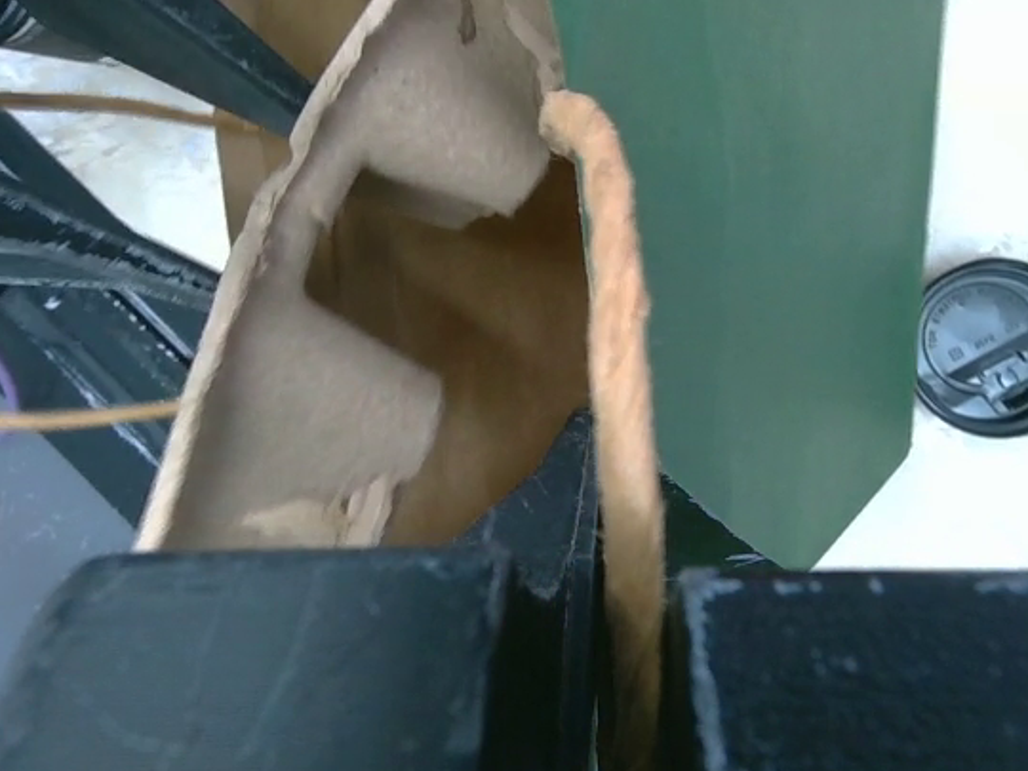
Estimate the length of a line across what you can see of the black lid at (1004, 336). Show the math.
Actual size: about 9.4 cm
Edges: (1001, 437), (1008, 260)
Size in the image = sqrt((1008 - 1001)^2 + (437 - 260)^2) = 177 px
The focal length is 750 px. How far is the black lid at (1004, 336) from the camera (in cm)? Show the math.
Distance from the camera = focal length * actual size / size in the image = 750 * 9.4 / 177 = 39.8 cm
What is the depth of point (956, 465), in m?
0.430
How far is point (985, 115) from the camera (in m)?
0.407
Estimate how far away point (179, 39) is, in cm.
12.9
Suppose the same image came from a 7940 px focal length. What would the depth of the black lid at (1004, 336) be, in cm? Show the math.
Distance from the camera = focal length * actual size / size in the image = 7940 * 9.4 / 177 = 421.7 cm
